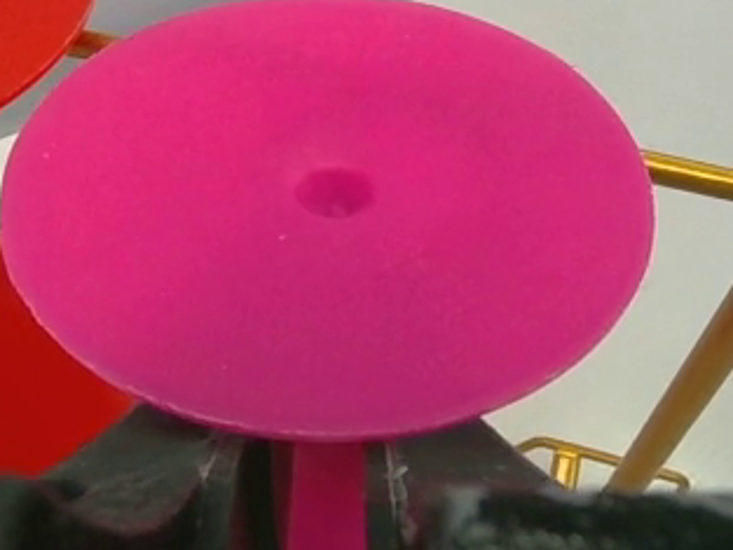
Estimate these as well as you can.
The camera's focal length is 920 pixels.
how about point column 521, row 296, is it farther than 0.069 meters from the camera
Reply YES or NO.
YES
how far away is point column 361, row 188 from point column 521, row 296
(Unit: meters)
0.024
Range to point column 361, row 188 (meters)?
0.107
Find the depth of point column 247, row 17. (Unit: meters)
0.122
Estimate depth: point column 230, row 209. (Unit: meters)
0.102
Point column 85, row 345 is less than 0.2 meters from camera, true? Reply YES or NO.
YES
